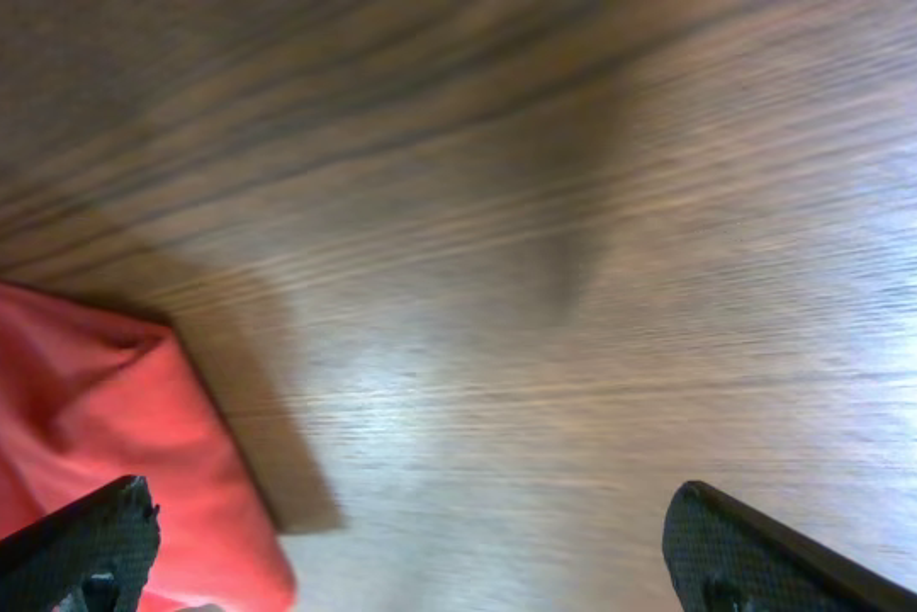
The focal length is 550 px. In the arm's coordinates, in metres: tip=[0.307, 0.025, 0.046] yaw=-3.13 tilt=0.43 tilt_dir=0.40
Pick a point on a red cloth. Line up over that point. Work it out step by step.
Red cloth: pixel (39, 400)
Spot straight below the gripper: (500, 327)
Gap right in the picture ~ -0.145 m
Gap up in the picture ~ -0.047 m
Picture right, in the arm's axes = (cos(yaw), sin(yaw)) = (cos(-3.13), sin(-3.13)) = (-1.000, -0.012)
Picture up, in the arm's axes = (-sin(yaw), cos(yaw)) = (0.012, -1.000)
Move = gap right * picture right + gap up * picture up = -0.145 * (-1.000, -0.012) + (-0.047) * (0.012, -1.000) = (0.144, 0.049) m
Target = tip + move = (0.307, 0.025) + (0.144, 0.049) = (0.451, 0.074) m
Distance to move = sqrt(0.144**2 + 0.049**2) = 0.152 m
Lined up to begin with (within 0.02 m)? 0.152 >= 0.02, so no
